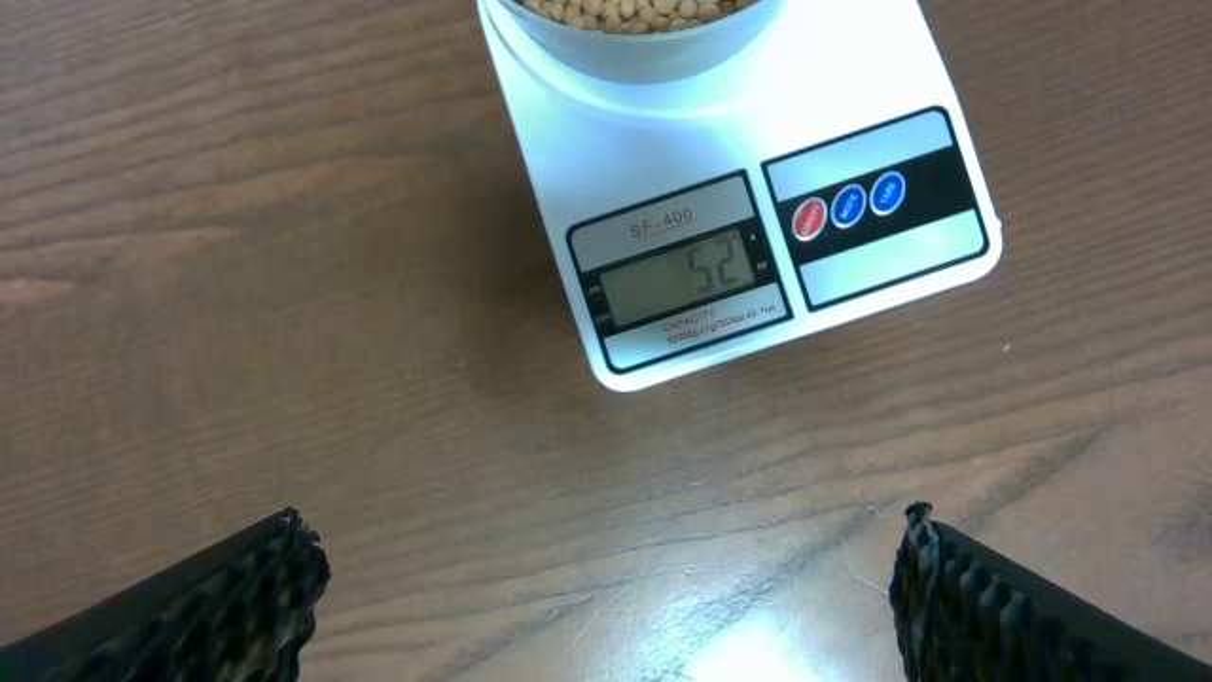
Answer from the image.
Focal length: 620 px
Query: Next: overall length of the display. Reply in plain English.
Result: Best guess, 51 mm.
Query: What would you say the width of the display is? Reply in plain English.
Result: About 20 mm across.
Query: So how far away from us is the white scale in this picture? Reply in plain English.
Result: About 216 mm from the camera.
